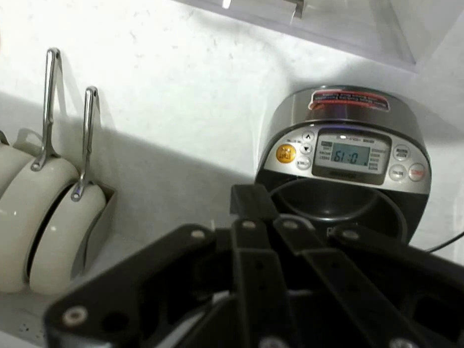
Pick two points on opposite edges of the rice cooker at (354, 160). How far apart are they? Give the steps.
Physical size ≈ 20.6 cm
Opposite edges: (263, 147), (430, 171)
Apparent size = √((430 − 263)² + (171 − 147)²) = 169 px
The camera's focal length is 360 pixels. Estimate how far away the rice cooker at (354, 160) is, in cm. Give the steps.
Depth = focal length × physical size / apparent size = 360 × 20.6 / 169 = 43.9 cm
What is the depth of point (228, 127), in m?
0.673
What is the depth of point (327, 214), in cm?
48.1
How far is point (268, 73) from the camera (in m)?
0.588
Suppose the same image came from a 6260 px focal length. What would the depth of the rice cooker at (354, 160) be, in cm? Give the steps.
Depth = focal length × physical size / apparent size = 6260 × 20.6 / 169 = 763.1 cm
